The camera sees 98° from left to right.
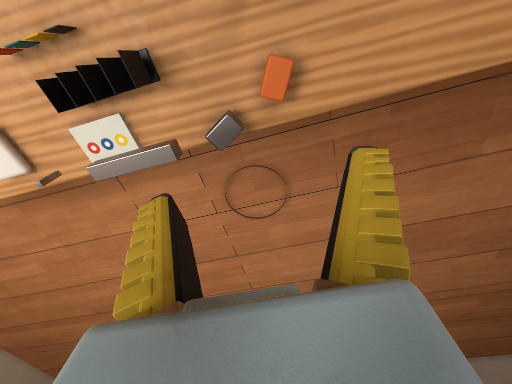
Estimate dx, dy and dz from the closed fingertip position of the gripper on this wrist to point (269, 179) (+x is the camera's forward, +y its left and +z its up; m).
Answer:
(1.403, -0.091, 0.086)

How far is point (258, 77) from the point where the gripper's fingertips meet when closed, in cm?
49.0

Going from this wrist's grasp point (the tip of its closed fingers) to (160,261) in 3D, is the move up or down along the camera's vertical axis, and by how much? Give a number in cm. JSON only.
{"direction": "down", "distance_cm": 2.7}

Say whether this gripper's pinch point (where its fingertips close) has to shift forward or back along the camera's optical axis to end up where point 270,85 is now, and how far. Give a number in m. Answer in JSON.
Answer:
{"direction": "forward", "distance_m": 0.367}

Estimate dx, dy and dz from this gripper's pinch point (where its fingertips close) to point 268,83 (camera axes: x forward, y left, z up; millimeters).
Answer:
(365, -26, 245)

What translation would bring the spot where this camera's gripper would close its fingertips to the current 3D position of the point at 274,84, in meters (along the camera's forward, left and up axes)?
(0.366, -0.040, 0.243)

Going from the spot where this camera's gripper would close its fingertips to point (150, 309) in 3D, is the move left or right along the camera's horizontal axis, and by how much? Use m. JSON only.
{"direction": "left", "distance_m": 0.035}

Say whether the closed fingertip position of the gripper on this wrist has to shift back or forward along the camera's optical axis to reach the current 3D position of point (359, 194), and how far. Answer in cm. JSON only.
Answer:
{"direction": "back", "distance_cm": 5.3}

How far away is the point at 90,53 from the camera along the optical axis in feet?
1.718

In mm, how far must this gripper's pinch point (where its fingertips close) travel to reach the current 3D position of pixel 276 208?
1545

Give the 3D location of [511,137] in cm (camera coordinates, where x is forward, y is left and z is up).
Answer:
(136.3, -155.6, 33.2)

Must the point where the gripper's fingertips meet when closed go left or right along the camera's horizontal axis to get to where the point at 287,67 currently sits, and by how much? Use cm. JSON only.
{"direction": "right", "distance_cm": 6.6}

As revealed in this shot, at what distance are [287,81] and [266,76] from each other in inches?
1.91

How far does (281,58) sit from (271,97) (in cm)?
8.0

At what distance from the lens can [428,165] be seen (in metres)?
1.469

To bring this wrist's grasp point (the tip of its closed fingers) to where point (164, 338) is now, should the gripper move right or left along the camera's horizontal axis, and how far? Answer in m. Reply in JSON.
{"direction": "left", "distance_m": 0.022}

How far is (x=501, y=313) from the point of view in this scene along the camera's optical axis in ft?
7.657

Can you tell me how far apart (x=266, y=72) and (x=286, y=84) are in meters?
0.052

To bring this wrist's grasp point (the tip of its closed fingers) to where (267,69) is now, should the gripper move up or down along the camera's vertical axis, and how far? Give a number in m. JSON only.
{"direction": "up", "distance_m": 0.269}

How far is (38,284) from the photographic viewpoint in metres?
2.207
